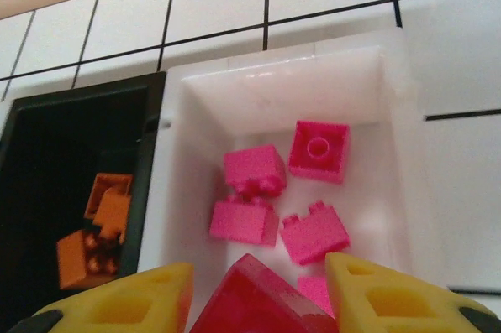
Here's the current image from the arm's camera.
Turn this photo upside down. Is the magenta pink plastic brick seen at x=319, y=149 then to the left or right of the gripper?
left

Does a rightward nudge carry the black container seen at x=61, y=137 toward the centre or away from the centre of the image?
toward the centre

